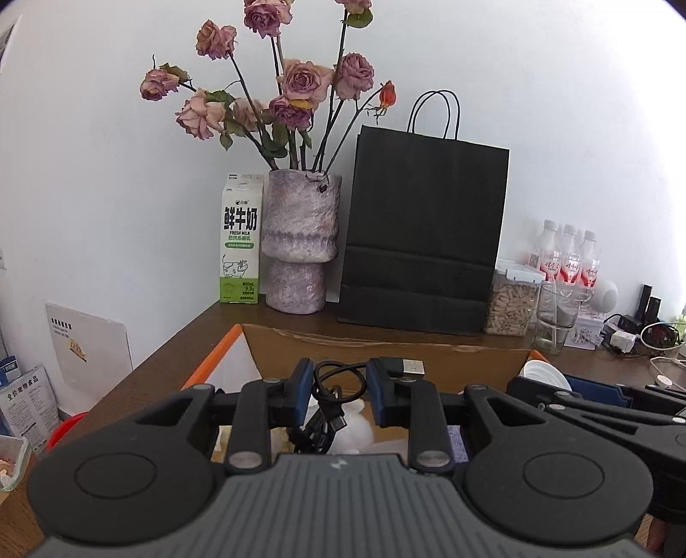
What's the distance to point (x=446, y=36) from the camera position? about 48.8 cm
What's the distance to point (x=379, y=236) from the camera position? about 51.1 cm
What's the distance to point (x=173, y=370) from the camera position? about 34.0 cm
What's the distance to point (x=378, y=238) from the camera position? about 51.2 cm
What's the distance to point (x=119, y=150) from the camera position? about 60.3 cm
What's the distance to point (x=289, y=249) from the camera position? about 51.0 cm
